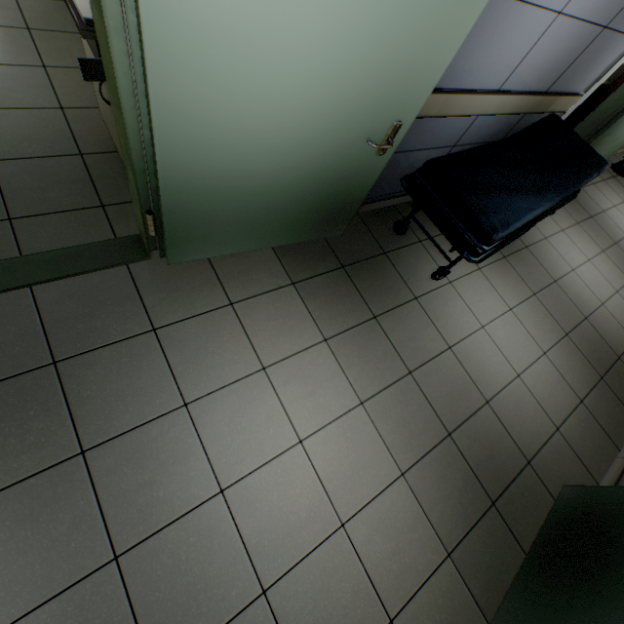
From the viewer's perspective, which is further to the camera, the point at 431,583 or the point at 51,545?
the point at 431,583

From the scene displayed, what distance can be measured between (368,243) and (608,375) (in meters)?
2.79

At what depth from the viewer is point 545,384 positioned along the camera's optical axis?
279 cm

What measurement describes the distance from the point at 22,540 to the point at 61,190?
6.59 ft

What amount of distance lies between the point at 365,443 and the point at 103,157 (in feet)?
9.11

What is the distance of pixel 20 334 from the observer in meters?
1.67

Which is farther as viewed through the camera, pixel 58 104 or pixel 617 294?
pixel 617 294

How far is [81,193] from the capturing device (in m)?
2.14

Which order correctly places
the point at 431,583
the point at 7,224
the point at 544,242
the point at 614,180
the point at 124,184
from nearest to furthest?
the point at 431,583
the point at 7,224
the point at 124,184
the point at 544,242
the point at 614,180

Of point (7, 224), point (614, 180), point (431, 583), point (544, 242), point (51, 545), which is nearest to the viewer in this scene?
point (51, 545)

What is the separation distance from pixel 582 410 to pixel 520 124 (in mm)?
2808

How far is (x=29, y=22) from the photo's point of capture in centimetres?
270

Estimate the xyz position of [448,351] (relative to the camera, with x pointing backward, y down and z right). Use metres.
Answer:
(-2.59, 0.33, 1.13)

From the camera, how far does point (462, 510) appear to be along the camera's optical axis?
6.66ft

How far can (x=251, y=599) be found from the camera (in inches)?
58.9

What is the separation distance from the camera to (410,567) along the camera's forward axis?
1781 millimetres

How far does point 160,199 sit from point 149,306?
69cm

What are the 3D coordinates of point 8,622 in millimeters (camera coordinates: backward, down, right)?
(-1229, 1224, -1197)

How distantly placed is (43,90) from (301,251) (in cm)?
235

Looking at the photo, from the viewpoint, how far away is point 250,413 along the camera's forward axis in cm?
187

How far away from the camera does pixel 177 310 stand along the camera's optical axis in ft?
6.57

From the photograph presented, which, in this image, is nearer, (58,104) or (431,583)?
(431,583)

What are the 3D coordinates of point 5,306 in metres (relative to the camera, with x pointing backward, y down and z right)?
(-1.70, -0.03, -1.67)
